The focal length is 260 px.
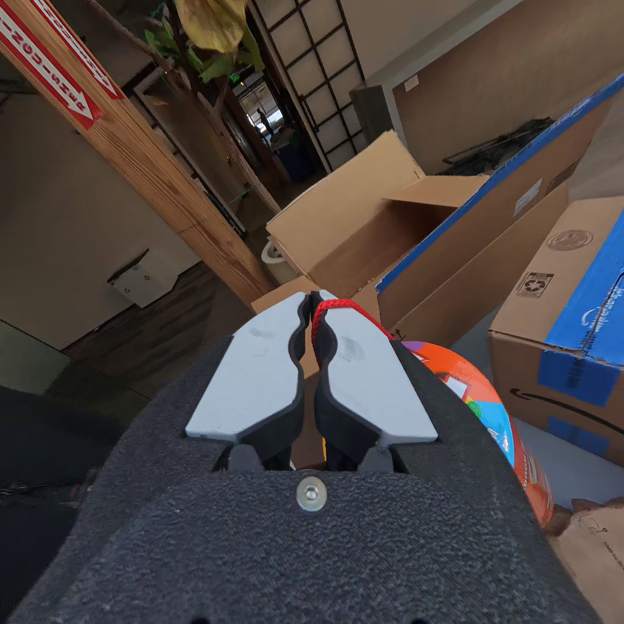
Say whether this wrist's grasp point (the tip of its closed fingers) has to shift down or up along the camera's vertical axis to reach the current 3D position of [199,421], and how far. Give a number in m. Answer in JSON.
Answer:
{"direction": "down", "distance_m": 0.037}

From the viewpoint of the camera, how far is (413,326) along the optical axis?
0.57 metres

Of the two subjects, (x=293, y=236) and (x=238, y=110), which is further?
(x=238, y=110)

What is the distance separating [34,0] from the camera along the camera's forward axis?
81.4 centimetres

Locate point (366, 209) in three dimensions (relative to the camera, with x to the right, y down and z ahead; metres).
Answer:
(0.187, -0.350, 0.894)

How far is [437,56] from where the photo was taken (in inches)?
73.74

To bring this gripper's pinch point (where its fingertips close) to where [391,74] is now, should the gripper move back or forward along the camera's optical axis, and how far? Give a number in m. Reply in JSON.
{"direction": "forward", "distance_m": 1.862}

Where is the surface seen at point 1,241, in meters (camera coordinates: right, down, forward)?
(-5.065, -1.148, 4.270)

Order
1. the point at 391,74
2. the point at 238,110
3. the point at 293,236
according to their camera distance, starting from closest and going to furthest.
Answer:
the point at 293,236 → the point at 391,74 → the point at 238,110

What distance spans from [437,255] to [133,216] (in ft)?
17.60

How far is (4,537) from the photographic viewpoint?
0.18 metres

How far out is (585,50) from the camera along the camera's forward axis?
218.7cm

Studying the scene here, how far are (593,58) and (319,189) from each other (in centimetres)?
324.5

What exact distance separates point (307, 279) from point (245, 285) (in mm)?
706

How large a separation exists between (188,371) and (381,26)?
515.9 cm

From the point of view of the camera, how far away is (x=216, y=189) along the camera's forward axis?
4708 millimetres

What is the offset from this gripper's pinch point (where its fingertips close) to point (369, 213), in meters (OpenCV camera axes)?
(0.196, -0.328, 0.753)

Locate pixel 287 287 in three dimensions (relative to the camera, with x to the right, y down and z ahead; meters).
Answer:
(-0.079, -0.078, 0.846)

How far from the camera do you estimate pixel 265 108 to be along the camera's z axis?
14.127 feet

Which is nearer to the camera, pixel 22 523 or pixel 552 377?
pixel 22 523

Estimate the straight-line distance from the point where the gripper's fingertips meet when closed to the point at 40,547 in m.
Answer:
0.27

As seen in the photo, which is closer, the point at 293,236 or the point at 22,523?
the point at 22,523

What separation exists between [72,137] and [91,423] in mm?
5322

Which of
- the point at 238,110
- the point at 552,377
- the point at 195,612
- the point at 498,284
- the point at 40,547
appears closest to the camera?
the point at 195,612

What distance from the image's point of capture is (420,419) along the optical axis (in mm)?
68

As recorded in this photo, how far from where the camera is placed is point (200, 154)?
4.46m

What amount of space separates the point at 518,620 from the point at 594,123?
751 mm
